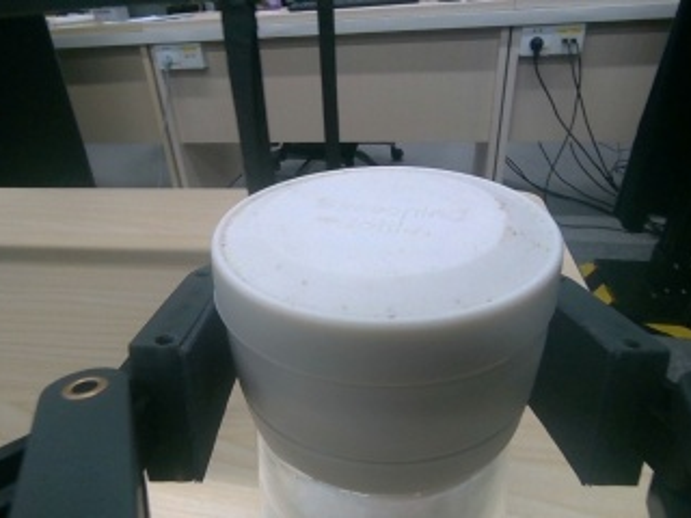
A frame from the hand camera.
Does the spot at (610, 104) appear deeper in the image than the white lid at (387, 260)? (Y/N)
Y

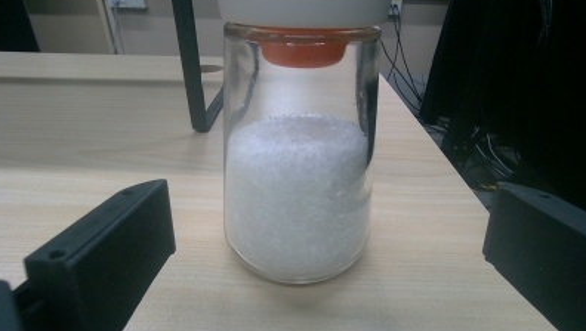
Does the jar at (299, 154) appear deeper in the image than the white cap at (305, 6)? (Y/N)
Y

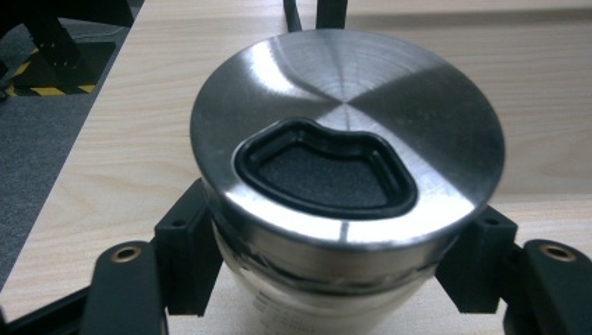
Does the spot at (249, 152) appear deeper in the image than the spot at (183, 141)? (Y/N)
N

